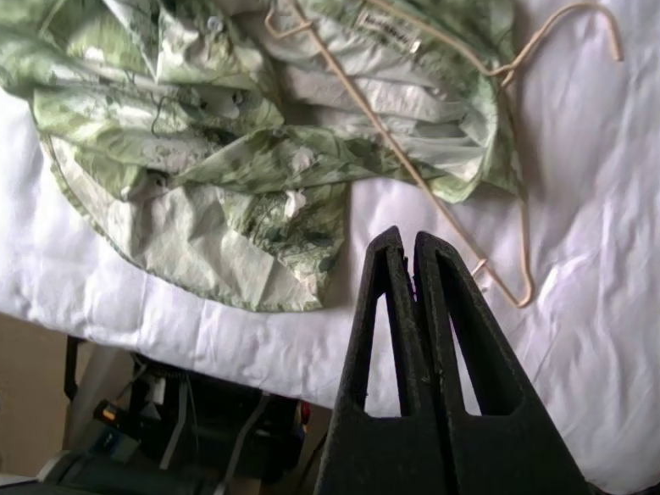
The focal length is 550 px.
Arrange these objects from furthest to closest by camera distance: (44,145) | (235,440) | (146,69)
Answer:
1. (235,440)
2. (44,145)
3. (146,69)

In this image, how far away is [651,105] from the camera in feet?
1.587

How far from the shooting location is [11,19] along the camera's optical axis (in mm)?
458

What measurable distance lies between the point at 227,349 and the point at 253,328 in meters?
0.043

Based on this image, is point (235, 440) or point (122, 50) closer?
point (122, 50)

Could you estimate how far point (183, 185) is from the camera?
52.9cm

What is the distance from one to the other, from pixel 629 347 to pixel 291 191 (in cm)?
38.8

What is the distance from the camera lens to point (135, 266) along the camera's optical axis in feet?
1.863

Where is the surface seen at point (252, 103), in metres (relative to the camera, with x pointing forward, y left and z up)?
(0.488, 0.068, 0.126)

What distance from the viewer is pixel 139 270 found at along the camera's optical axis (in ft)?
1.874

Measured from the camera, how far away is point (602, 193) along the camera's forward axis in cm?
51.0

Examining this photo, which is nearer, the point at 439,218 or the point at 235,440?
the point at 439,218

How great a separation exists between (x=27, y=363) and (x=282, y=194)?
3.505 feet

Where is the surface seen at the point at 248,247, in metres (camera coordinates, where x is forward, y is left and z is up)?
(0.550, 0.081, 0.000)

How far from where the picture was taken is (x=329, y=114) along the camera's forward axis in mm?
495

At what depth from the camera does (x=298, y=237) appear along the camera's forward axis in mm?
534

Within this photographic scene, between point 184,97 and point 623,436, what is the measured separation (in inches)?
22.81
